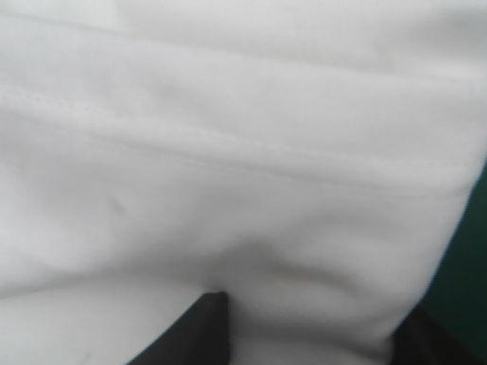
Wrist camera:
how far sideways is the T-shirt near [285, 142] from the tool tip
No need to be exact. About 6 mm left, I think.
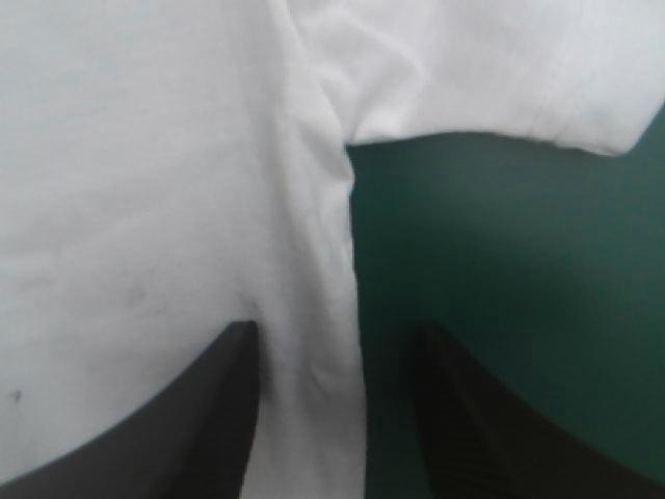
how far sideways is the T-shirt near [156, 186] from the tool tip
No need to be exact. About 41 mm left, I think.
